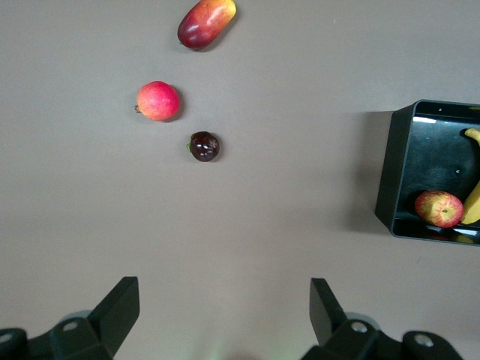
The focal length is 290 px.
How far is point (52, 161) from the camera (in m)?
0.646
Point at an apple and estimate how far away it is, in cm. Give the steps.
Location: (439, 208)
Edges: (433, 224), (444, 191)
Size in the image = sqrt((444 - 433)^2 + (224 - 191)^2) = 35 px
True size ≈ 6.5 cm
Depth = focal length * true size / size in the image = 290 * 6.5 / 35 = 53.9 cm
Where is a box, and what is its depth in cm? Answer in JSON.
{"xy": [430, 155], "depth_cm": 58.9}
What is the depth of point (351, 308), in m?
0.654
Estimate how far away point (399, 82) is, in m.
0.572
